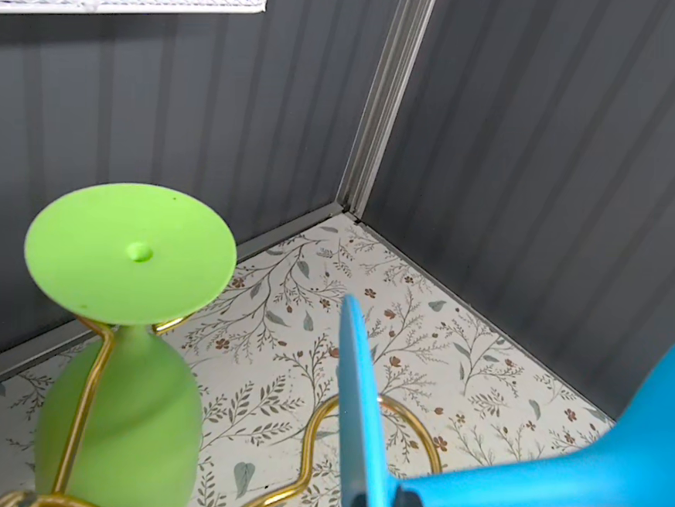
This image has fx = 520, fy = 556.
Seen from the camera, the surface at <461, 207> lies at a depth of 77.1 centimeters.
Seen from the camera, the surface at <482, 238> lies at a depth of 76.6 centimeters.
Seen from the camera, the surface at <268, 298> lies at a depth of 65.4 centimeters.
